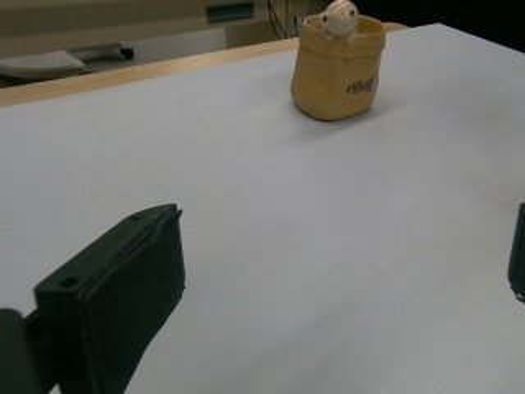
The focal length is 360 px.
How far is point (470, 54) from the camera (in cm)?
51.6
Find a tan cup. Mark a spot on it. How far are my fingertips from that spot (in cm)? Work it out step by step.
Where the fingertips would meet: pixel (339, 220), depth ≈ 11.4 cm
Tan cup: pixel (335, 69), depth ≈ 30.6 cm
Ahead = object depth − fingertip depth = 30.6 − 11.4 = 19.2 cm
Right of the fingertips ≈ 1.3 cm
Down from the fingertips ≈ -11.7 cm
Total distance = √(ahead² + right² + down²) = √(19.2² + 1.3² + (-11.7)²) = 22.5 cm
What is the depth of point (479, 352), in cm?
17.6
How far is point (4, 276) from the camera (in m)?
0.189
